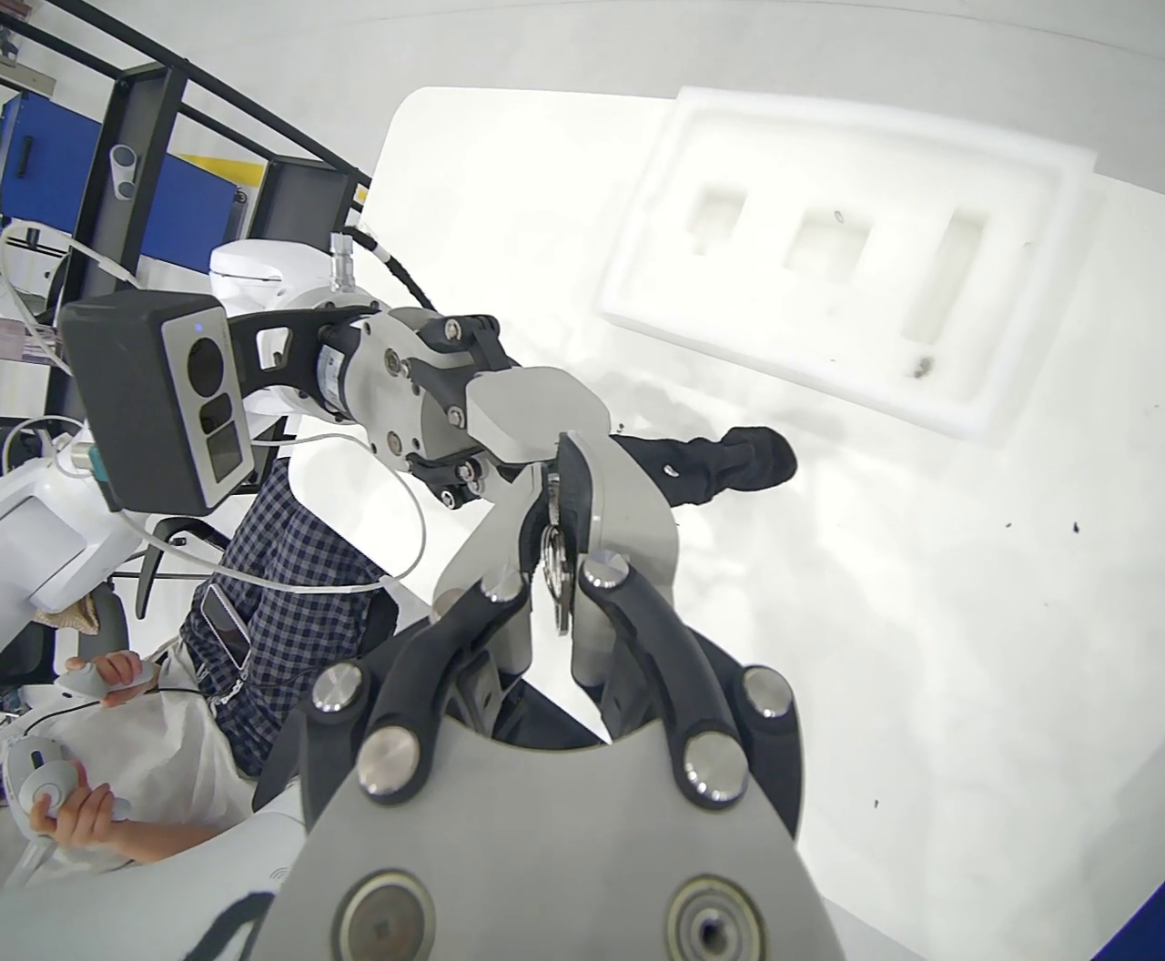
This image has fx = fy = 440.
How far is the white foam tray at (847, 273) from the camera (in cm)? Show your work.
Real size ≈ 21.6 cm
Edges: (795, 381), (886, 107)
Size in the image = √((886 − 795)² + (381 − 107)²) = 289 px
Distance = focal length × real size / size in the image = 440 × 21.6 / 289 = 32.9 cm
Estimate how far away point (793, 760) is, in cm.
6.0
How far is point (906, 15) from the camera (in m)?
0.772
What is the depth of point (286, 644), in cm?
69.5
